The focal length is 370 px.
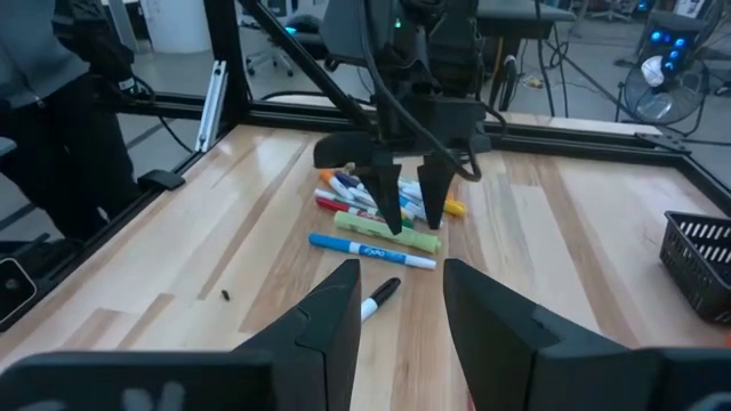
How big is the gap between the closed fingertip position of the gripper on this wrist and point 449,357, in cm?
22.1

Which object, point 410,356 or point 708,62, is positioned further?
point 708,62

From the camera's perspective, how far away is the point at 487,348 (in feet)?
0.249

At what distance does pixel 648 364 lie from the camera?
38 millimetres

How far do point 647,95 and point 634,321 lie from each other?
3202 millimetres

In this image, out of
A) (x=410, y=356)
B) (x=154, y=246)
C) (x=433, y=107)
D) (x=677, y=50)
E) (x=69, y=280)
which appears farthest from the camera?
(x=677, y=50)

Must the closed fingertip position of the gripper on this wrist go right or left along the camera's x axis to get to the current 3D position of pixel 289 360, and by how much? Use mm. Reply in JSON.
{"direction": "left", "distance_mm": 20}

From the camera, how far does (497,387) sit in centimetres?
7.2

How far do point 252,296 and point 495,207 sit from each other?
1.012ft

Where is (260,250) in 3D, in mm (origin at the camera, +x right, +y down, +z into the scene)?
(-112, 46, 392)

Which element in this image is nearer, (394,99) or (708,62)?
(394,99)

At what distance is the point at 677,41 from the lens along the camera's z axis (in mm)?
3035

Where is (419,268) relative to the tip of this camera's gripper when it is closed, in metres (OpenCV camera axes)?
(0.044, 0.044, 0.269)

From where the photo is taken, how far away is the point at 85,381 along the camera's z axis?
3.6 centimetres

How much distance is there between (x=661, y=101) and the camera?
106.35 inches

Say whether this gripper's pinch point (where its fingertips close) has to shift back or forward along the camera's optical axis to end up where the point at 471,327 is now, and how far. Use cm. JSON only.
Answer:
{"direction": "back", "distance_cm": 2.6}

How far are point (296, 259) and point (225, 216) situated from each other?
0.386ft

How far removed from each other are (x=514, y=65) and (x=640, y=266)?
112.8 cm

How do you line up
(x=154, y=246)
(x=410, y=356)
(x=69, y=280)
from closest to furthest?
(x=410, y=356) → (x=69, y=280) → (x=154, y=246)

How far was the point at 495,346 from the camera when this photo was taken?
2.84 inches

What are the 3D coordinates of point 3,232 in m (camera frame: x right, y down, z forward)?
(-1.636, 0.114, 1.658)

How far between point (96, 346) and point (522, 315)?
34.5 cm

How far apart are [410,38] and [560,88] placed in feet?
11.840

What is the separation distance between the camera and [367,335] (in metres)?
0.311

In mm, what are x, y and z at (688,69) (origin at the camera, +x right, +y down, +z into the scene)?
(2499, -1073, 2853)

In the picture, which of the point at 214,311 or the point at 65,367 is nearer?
the point at 65,367

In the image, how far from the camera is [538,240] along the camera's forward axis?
420 millimetres
